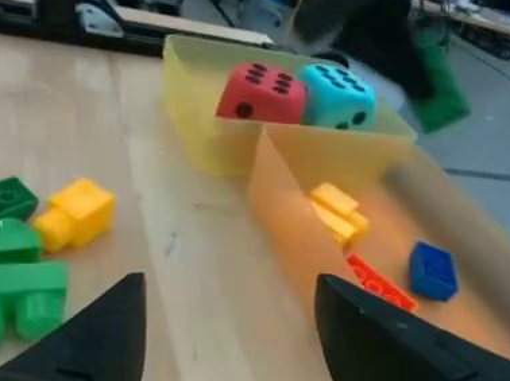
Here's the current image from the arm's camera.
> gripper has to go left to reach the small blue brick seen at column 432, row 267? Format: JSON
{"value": false}
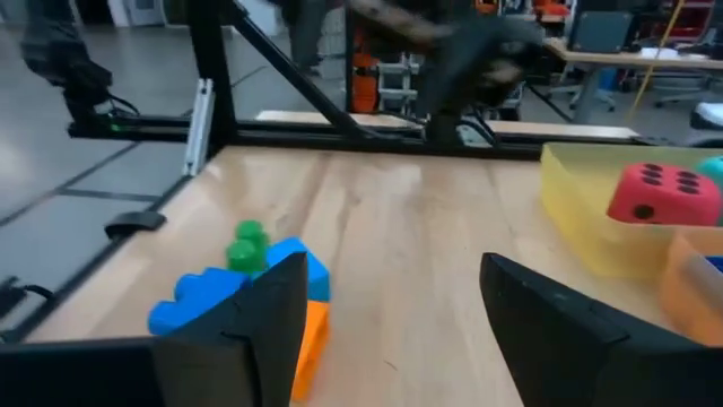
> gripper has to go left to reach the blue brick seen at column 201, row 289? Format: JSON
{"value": true}
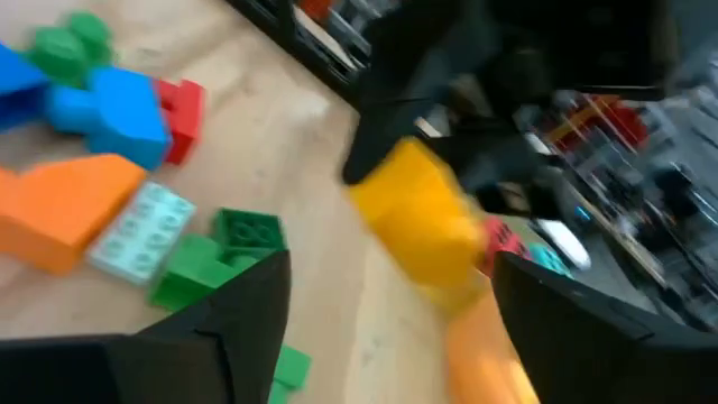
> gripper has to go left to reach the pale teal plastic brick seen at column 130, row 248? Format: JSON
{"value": true}
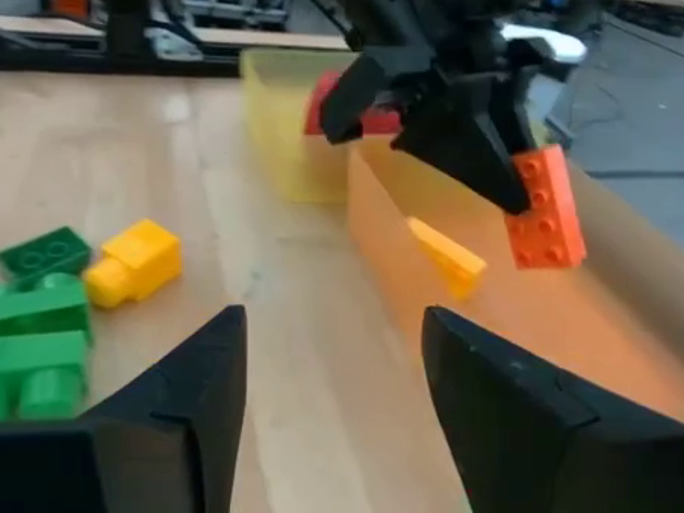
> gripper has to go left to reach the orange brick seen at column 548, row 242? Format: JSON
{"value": false}
